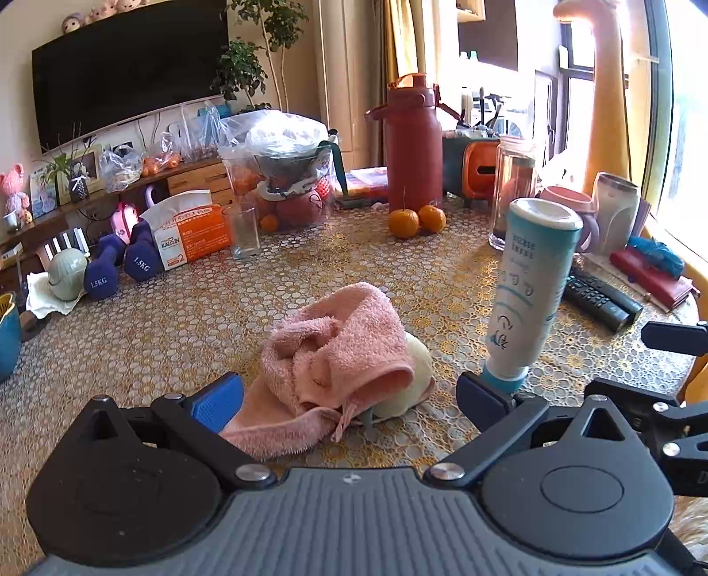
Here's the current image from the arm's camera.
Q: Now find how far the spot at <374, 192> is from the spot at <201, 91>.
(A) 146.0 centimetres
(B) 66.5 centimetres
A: A
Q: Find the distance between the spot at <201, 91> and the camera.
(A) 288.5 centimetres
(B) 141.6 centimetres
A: B
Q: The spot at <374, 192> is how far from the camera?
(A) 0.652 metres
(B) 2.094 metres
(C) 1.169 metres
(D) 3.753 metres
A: A
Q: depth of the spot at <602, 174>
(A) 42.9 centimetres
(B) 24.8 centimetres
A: A
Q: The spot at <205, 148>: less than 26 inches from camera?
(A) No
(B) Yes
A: A
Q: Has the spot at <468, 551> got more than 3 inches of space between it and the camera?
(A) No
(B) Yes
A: A
